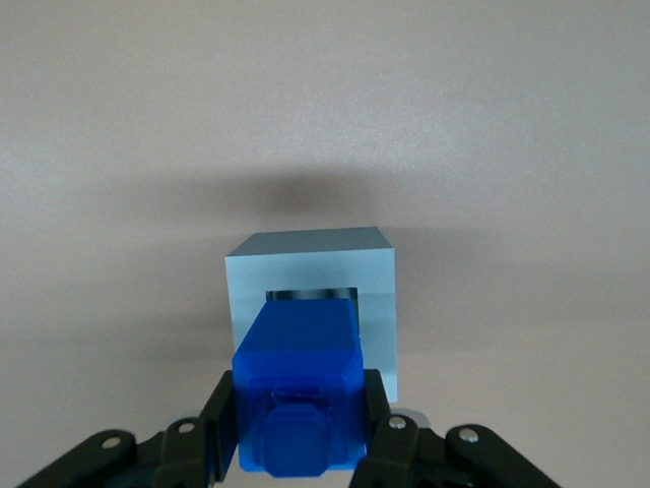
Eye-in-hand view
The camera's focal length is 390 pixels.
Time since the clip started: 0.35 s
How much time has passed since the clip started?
0.35 s
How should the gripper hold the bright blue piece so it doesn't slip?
Grip it firmly on opposite sides
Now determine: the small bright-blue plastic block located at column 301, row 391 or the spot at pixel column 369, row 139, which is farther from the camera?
The spot at pixel column 369, row 139 is further away.
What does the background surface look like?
It is a plain, light greyish-beige surface with a slight sheen and soft shadows.
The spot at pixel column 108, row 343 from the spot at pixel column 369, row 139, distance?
24.8 cm
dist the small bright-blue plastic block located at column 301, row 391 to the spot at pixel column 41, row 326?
About 26.4 cm.
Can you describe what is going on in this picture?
Black gripper fingers are on either side of a bright blue piece near the bottom of the view. Just beyond it is a pale blue block with a dark-edged square opening, and the blue piece is lined up with that opening. The background is plain and light coloured.
